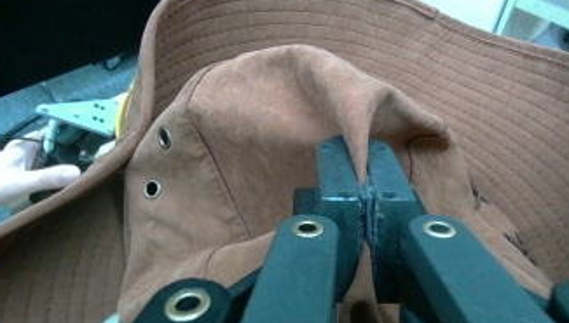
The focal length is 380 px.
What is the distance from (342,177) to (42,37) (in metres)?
1.583

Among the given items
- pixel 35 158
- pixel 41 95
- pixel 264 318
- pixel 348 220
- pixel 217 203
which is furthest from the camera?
pixel 41 95

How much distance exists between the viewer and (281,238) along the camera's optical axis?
7.1 centimetres

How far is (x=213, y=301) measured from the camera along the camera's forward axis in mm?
61

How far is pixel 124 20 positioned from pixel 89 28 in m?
0.126

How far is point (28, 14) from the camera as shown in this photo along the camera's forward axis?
4.196ft

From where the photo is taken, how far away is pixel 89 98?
5.147 ft

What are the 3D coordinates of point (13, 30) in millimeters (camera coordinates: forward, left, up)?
(1289, 880, 429)

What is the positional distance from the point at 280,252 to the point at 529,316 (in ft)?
0.128

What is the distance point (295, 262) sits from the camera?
0.213 ft

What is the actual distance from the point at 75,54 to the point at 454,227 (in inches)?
66.01

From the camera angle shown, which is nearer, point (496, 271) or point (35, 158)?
point (496, 271)

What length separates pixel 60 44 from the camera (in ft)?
4.634

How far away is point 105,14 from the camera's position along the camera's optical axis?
1.419 m

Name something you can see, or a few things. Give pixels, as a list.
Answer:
- crown fabric [358, 121]

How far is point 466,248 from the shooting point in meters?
0.065

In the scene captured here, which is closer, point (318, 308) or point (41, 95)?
point (318, 308)

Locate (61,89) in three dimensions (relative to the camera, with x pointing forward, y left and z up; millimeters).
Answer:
(1568, 879, 287)
